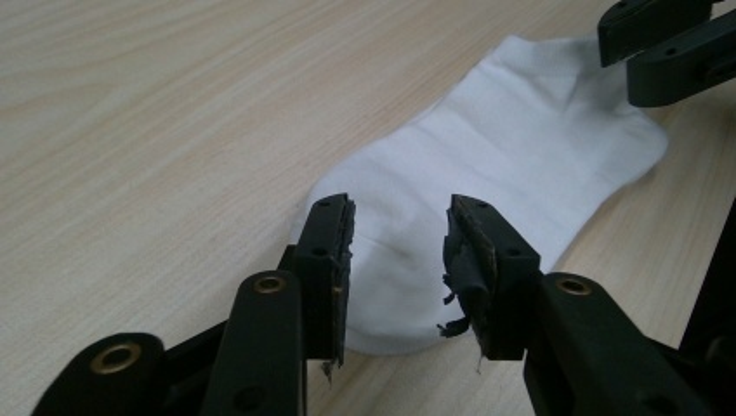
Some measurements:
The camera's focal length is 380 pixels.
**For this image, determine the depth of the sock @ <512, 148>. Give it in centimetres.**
17.7 cm

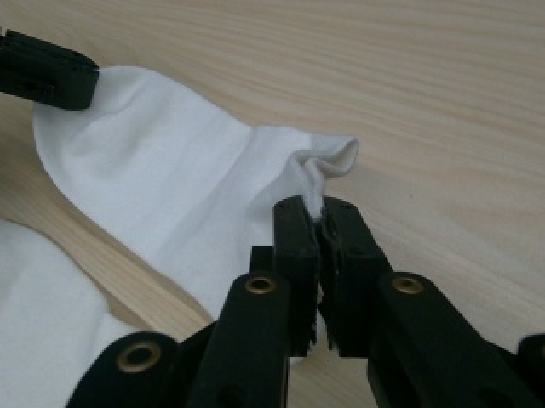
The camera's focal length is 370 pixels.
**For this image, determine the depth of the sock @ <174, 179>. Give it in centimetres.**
18.8 cm

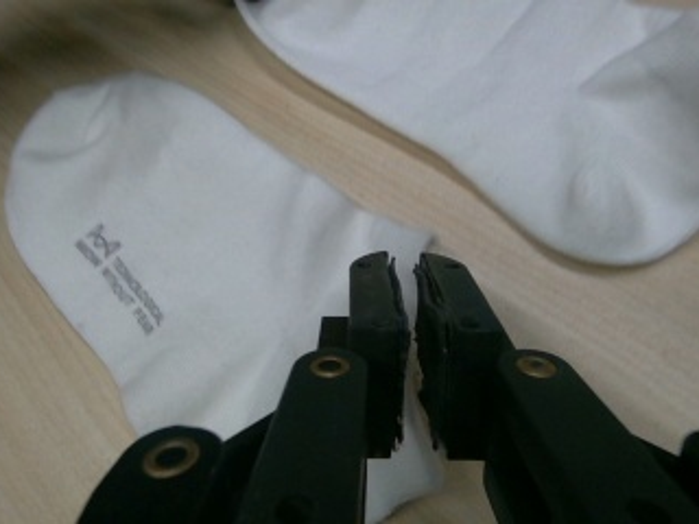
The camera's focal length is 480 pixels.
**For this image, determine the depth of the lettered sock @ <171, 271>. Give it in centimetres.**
14.6 cm

